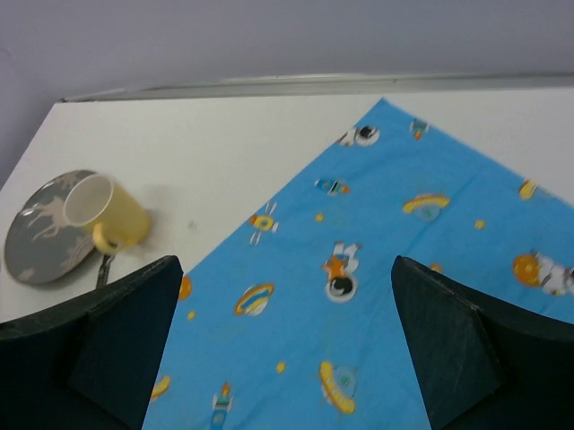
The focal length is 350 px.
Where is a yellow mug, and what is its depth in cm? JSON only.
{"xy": [100, 194], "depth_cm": 50.2}
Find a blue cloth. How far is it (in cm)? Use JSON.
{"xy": [293, 324], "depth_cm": 42.0}
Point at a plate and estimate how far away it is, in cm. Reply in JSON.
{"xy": [45, 248], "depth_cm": 58.7}
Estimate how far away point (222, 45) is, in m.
0.596
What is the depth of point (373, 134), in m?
0.514
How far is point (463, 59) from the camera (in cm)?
51.2
